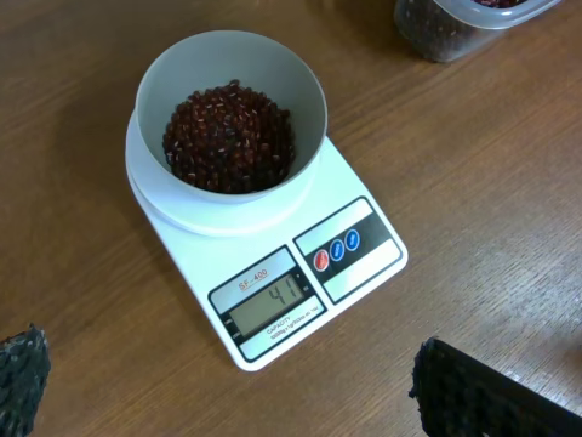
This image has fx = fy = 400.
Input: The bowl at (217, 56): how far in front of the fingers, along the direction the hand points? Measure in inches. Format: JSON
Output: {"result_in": 8.9}
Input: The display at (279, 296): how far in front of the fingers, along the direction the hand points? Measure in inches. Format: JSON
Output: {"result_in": 6.1}
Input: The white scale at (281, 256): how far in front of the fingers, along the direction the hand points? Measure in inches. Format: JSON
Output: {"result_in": 6.8}
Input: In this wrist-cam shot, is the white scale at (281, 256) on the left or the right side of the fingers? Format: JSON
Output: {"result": "right"}
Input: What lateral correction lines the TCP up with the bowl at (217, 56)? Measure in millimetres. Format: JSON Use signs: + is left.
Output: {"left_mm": 14}
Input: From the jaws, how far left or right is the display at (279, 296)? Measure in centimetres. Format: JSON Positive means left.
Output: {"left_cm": -3.0}
